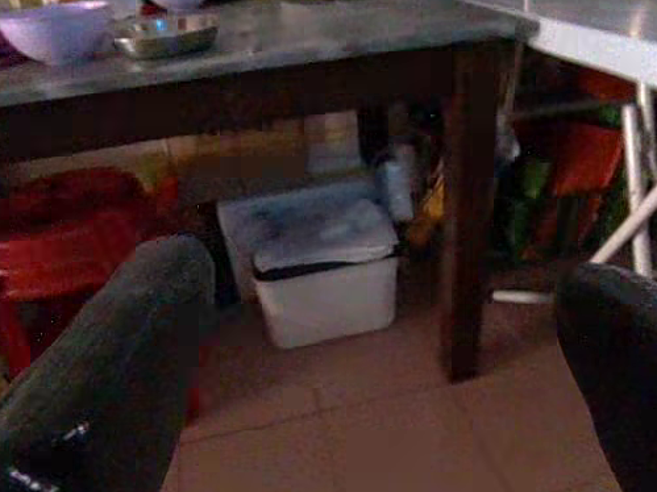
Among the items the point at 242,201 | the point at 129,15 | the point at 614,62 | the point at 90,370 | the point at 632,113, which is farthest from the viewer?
the point at 242,201

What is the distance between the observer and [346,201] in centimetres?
123.5

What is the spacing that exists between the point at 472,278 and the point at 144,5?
2.695ft

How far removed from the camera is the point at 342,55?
659mm

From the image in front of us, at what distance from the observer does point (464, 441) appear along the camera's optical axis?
983 mm

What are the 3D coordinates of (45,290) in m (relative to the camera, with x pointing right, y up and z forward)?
(-0.471, -0.073, 0.900)

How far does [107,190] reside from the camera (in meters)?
0.96

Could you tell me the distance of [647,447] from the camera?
7.2 cm

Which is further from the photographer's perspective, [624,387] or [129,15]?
[129,15]

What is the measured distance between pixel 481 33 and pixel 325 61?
0.21 meters

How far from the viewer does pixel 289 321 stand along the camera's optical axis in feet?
3.91

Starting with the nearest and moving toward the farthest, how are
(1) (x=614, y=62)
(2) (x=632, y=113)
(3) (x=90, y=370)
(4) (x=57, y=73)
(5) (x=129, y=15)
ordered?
(3) (x=90, y=370) < (1) (x=614, y=62) < (4) (x=57, y=73) < (2) (x=632, y=113) < (5) (x=129, y=15)

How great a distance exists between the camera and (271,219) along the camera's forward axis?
1.21 m

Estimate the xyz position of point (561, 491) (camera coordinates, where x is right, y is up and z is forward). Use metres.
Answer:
(0.395, -0.417, 0.887)

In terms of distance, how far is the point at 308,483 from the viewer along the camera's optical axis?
95.2 centimetres

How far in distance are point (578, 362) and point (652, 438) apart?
0.85 inches

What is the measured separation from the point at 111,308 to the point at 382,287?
3.649ft

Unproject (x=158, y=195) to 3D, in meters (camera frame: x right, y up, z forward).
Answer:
(-0.385, 0.115, 1.220)

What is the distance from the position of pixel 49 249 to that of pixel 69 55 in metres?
0.33

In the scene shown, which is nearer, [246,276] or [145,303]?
[145,303]

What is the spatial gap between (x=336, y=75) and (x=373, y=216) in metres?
0.52

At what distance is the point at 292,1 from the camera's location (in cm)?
99.8

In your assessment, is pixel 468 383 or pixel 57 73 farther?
pixel 468 383
